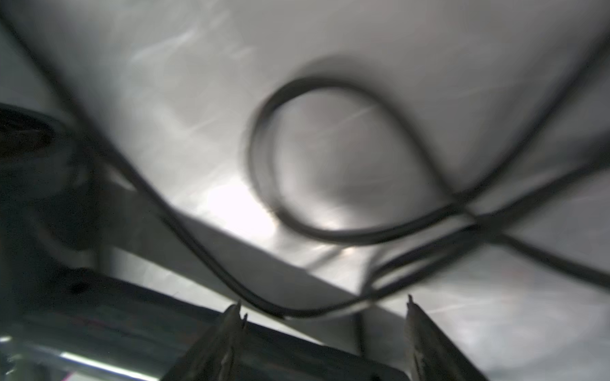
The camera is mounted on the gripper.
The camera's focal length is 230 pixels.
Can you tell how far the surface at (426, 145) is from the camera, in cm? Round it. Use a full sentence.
The estimated depth of the surface at (426, 145) from the camera is 9 cm.
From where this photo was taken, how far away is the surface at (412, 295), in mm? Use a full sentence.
Along the camera's viewing axis, the surface at (412, 295) is 109 mm out.
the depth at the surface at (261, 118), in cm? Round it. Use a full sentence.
The surface at (261, 118) sits 10 cm from the camera.
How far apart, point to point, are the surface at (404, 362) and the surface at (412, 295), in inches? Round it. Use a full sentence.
From the surface at (404, 362) to the surface at (412, 295) it is 2 in.
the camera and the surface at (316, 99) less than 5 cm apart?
nope
